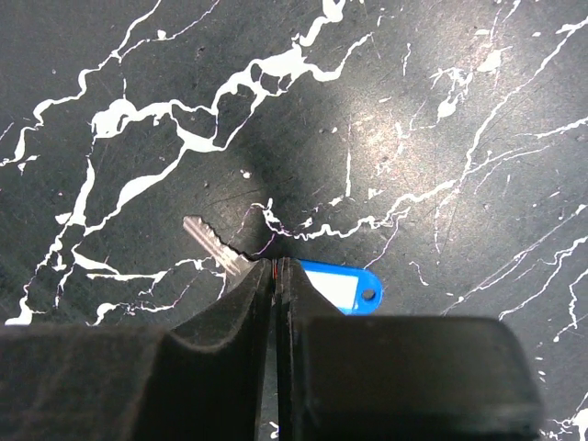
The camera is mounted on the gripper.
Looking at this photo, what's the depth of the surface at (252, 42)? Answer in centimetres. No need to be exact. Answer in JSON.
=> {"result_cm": 14}
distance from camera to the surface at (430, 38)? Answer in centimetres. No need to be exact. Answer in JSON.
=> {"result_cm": 13}
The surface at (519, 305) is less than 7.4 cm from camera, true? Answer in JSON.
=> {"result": false}
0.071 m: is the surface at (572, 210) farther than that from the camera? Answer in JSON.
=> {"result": true}
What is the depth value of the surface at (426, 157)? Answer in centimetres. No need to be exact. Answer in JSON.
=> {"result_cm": 14}
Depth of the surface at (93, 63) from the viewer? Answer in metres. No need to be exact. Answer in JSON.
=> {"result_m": 0.14}
